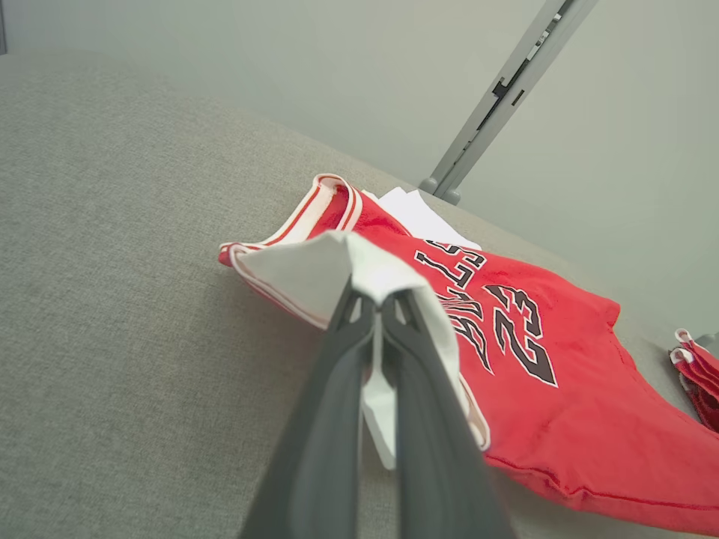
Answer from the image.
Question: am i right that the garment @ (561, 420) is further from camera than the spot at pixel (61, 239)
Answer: yes

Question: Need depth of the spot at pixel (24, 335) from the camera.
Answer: 18.9 cm

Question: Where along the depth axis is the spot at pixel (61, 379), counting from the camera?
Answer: 18.5 cm

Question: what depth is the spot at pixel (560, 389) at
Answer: 31.0 cm

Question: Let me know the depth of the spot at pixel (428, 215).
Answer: 44.4 cm

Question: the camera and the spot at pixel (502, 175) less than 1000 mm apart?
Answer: yes

